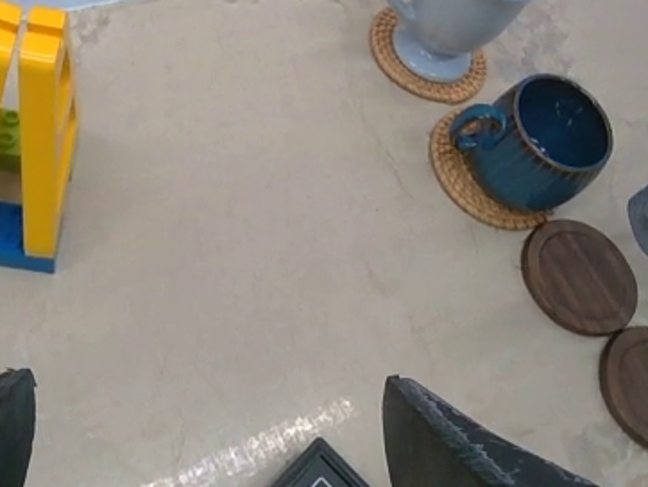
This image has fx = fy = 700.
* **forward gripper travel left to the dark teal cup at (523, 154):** 27.7 cm
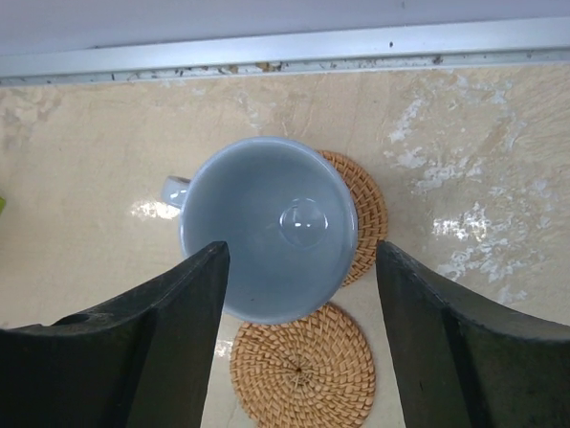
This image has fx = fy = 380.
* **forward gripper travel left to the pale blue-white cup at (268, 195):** 6.3 cm
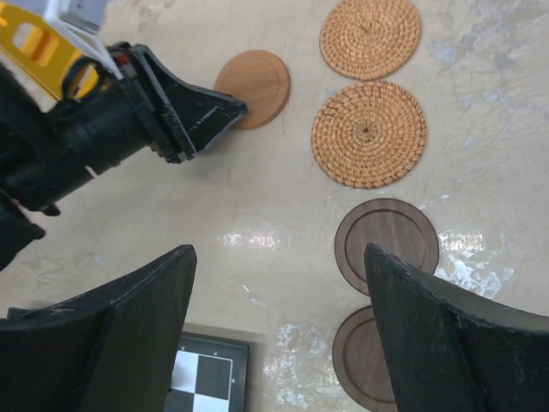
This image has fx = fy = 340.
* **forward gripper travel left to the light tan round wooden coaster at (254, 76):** 27.0 cm
